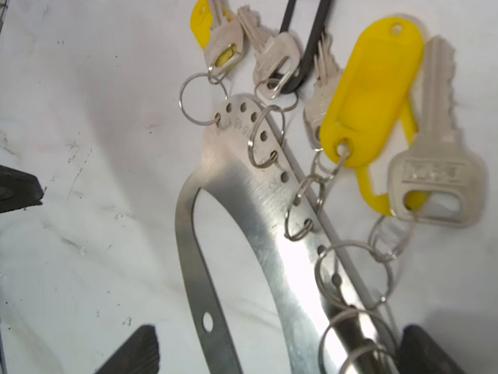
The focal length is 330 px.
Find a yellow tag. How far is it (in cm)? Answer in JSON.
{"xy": [371, 96], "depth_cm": 11.1}
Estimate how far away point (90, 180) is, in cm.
24.3
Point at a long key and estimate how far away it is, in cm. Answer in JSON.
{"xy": [433, 165], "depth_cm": 10.0}
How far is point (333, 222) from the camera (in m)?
0.12
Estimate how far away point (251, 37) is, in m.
0.15
